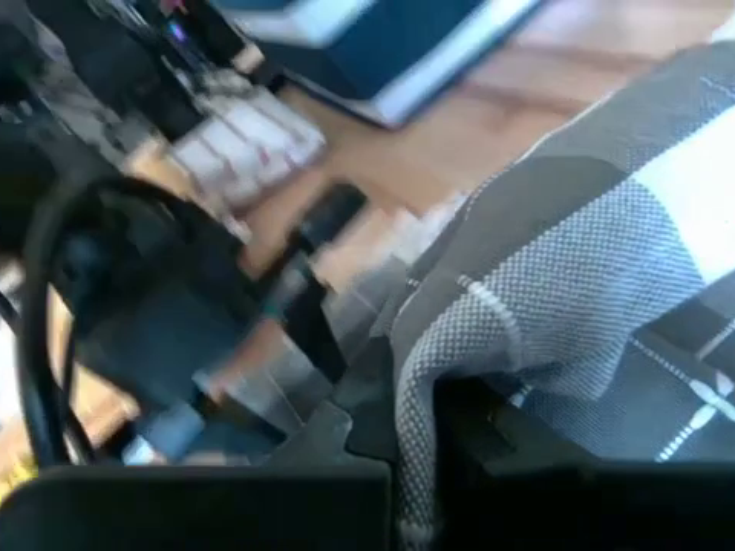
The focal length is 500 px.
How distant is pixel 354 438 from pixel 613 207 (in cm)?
5.6

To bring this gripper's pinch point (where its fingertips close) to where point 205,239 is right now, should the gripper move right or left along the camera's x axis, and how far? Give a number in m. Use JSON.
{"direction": "left", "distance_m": 0.060}

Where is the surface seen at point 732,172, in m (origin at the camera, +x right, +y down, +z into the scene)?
(0.061, -0.017, 0.084)

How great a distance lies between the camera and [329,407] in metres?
0.069

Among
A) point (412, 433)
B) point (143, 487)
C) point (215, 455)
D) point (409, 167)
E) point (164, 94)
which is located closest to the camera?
point (143, 487)

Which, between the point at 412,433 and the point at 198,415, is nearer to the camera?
the point at 412,433

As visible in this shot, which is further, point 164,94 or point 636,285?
point 164,94

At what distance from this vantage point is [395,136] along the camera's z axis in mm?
398

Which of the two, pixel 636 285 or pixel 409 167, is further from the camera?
pixel 409 167

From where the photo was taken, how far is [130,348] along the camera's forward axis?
153 mm

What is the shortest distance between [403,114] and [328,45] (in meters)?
0.082

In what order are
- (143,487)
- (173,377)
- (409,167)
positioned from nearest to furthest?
(143,487) < (173,377) < (409,167)

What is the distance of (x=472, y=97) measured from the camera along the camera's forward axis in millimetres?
377

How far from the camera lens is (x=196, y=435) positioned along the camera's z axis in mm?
198

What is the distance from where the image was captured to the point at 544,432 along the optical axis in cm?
6.4

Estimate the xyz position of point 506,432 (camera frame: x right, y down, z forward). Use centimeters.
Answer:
(1.8, 2.0, 6.3)

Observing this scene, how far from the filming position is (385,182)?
0.369 meters

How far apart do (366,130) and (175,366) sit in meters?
0.311

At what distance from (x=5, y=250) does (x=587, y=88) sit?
32.4cm

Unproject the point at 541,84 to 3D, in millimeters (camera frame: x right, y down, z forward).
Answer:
(120, -132, 345)

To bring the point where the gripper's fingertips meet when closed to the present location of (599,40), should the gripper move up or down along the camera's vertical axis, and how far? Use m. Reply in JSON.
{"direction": "up", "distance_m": 0.180}

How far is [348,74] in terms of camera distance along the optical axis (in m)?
0.357

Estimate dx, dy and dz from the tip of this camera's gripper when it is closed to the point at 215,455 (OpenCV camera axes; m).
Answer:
(-0.072, 0.057, 0.097)

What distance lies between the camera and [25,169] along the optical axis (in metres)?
0.161

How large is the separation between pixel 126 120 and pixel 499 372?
20.46 inches

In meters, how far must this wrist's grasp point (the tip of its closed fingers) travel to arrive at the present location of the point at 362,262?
0.217

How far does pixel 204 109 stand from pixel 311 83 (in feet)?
0.469
